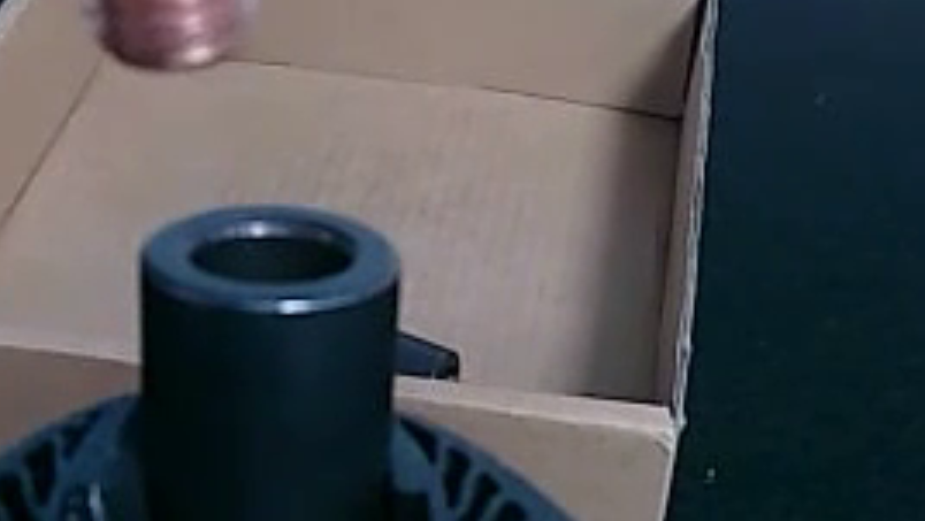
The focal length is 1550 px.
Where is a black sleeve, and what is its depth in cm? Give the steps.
Position in the image: (267, 377)
Opposite edges: (143, 460), (388, 460)
Apparent span = 388 - 143 = 245 px
Actual span ≈ 1.9 cm
Depth = focal length * actual span / apparent span = 1550 * 1.9 / 245 = 12.0 cm
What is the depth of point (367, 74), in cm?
39.6
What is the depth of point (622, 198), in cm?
35.9
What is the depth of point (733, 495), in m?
0.29
